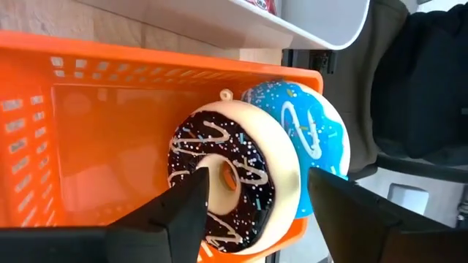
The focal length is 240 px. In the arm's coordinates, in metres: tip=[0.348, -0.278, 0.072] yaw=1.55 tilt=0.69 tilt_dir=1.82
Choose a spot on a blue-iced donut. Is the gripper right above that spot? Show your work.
Blue-iced donut: at (314, 131)
Where the gripper would land: (257, 175)
Error right in the picture ≈ 0.027 m
Error up in the picture ≈ 0.019 m
Picture right, in the arm's axes = (cos(yaw), sin(yaw)) = (cos(1.55), sin(1.55)) = (0.021, 1.000)
Picture up, in the arm's axes = (-sin(yaw), cos(yaw)) = (-1.000, 0.021)
Move = error right × picture right + error up × picture up = 0.027 × (0.021, 1.000) + 0.019 × (-1.000, 0.021) = (-0.018, 0.027) m
New position = tip + move = (0.348, -0.278) + (-0.018, 0.027) = (0.330, -0.251) m
Length of the move = √((-0.018)² + 0.027²) = 0.032 m
Lined up (within 0.02 m)? 0.032 ≥ 0.02, so no
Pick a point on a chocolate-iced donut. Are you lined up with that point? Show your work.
Chocolate-iced donut: at (248, 153)
Where the gripper would land: (257, 175)
Error right in the picture ≈ -0.005 m
Error up in the picture ≈ 0.011 m
Picture right, in the arm's axes = (cos(yaw), sin(yaw)) = (cos(1.55), sin(1.55)) = (0.021, 1.000)
Picture up, in the arm's axes = (-sin(yaw), cos(yaw)) = (-1.000, 0.021)
Move = error right × picture right + error up × picture up = -0.005 × (0.021, 1.000) + 0.011 × (-1.000, 0.021) = (-0.011, -0.005) m
New position = tip + move = (0.348, -0.278) + (-0.011, -0.005) = (0.337, -0.283) m
Length of the move = √((-0.011)² + (-0.005)²) = 0.012 m
Lined up (within 0.02 m)? 0.012 < 0.02, so yes
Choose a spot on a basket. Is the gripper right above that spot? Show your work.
Basket: at (110, 125)
Where the gripper would land: (257, 175)
Error right in the picture ≈ -0.047 m
Error up in the picture ≈ 0.020 m
Picture right, in the arm's axes = (cos(yaw), sin(yaw)) = (cos(1.55), sin(1.55)) = (0.021, 1.000)
Picture up, in the arm's axes = (-sin(yaw), cos(yaw)) = (-1.000, 0.021)
Move = error right × picture right + error up × picture up = -0.047 × (0.021, 1.000) + 0.020 × (-1.000, 0.021) = (-0.021, -0.047) m
New position = tip + move = (0.348, -0.278) + (-0.021, -0.047) = (0.327, -0.325) m
Length of the move = √((-0.021)² + (-0.047)²) = 0.051 m
Lined up (within 0.02 m)? 0.051 ≥ 0.02, so no
